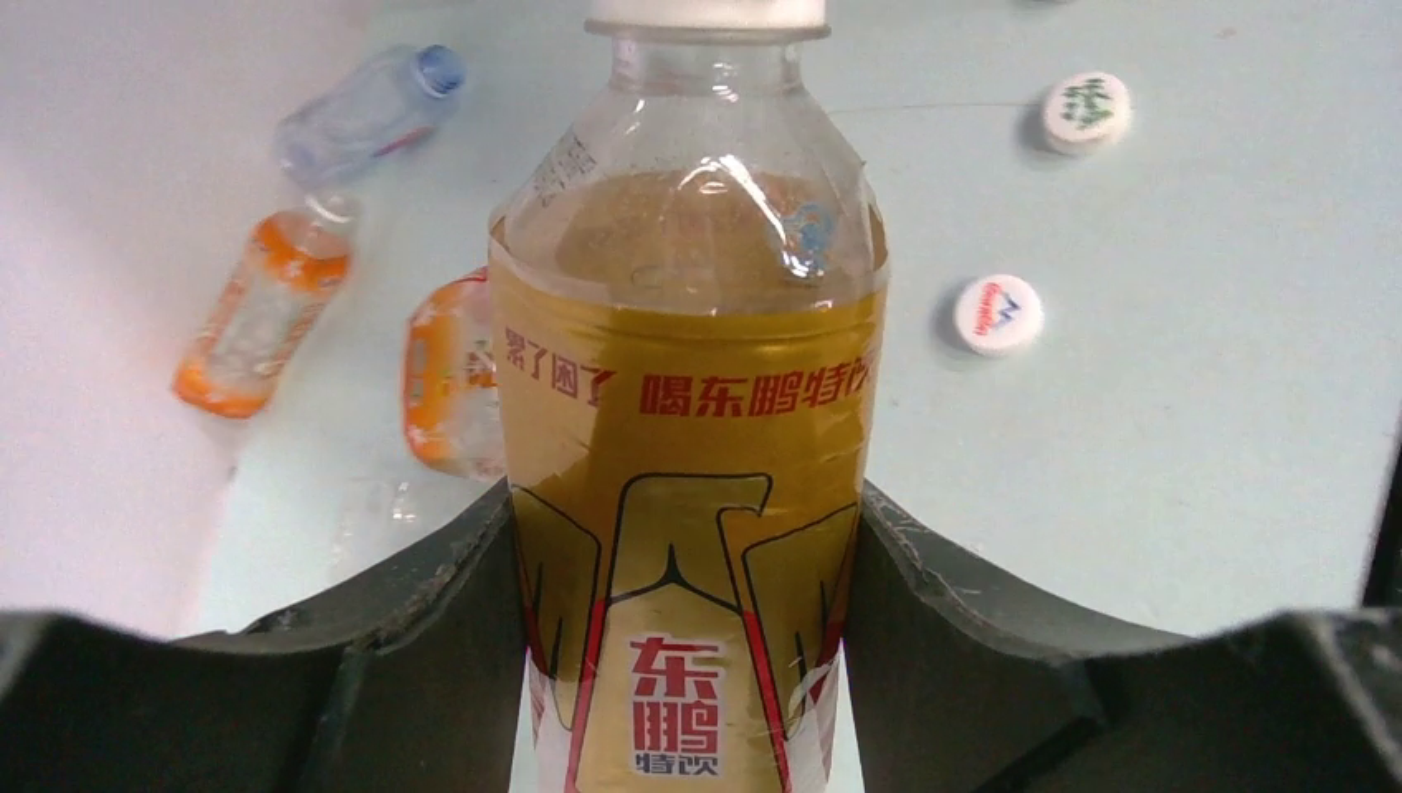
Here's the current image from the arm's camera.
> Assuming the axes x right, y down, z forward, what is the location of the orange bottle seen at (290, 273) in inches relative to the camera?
[-11.9, -3.6, 20.2]
